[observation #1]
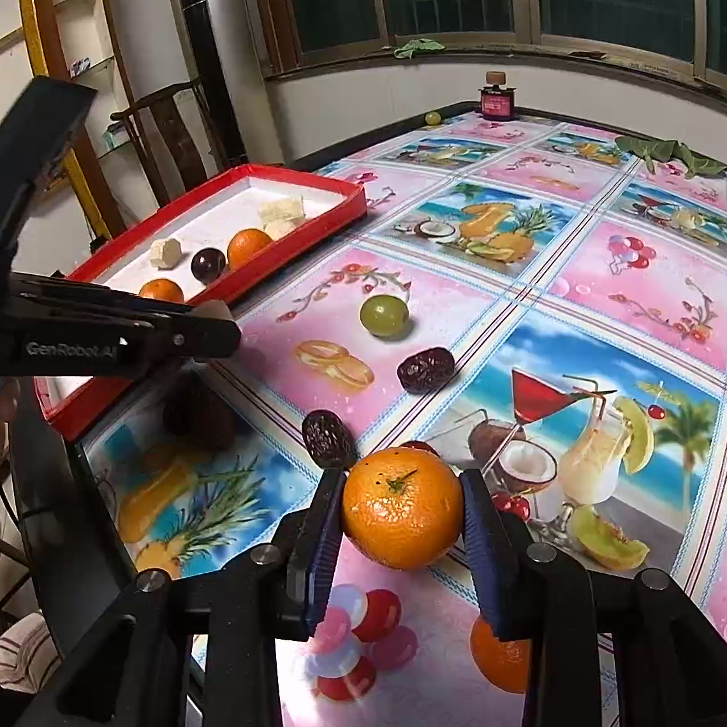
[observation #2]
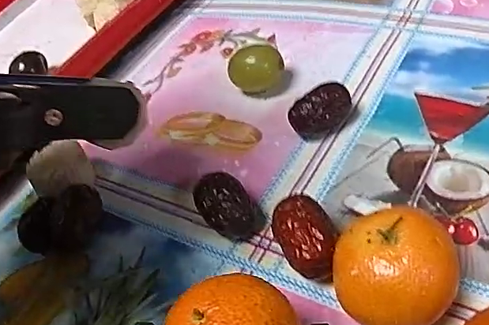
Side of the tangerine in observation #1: left.
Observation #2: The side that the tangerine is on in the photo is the right.
